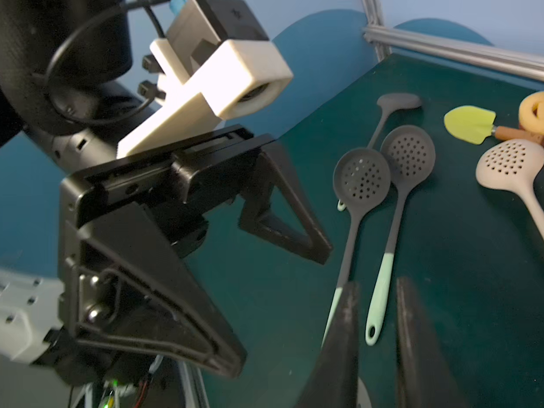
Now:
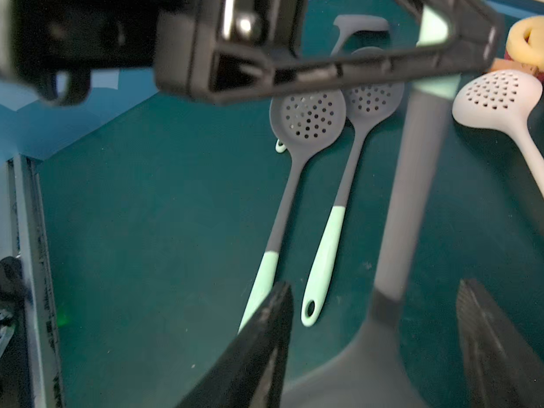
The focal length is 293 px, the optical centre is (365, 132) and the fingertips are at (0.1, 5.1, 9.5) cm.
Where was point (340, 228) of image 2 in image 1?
[390, 270]
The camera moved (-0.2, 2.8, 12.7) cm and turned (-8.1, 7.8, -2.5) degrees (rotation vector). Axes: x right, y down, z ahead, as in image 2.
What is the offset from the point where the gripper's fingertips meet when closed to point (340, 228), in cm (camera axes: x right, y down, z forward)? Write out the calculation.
In image 1: (390, 270)
Lens distortion: small
Corrected for the turn = (390, 270) rotated by (8.1, -7.8, 2.5) degrees = (345, 222)
Parallax in y = 222 - 228 = -6 px, too small to triangulate
Depth by eye ≈ 31.5 cm
Right of the camera ≈ -2.8 cm
Down from the camera ≈ 9.6 cm
Offset = (right, down, depth) - fingertips = (-2.8, 9.6, 31.5) - (0.1, 5.1, 9.5) = (-2.9, 4.5, 22.0) cm
Is that point where the fingertips would close? no
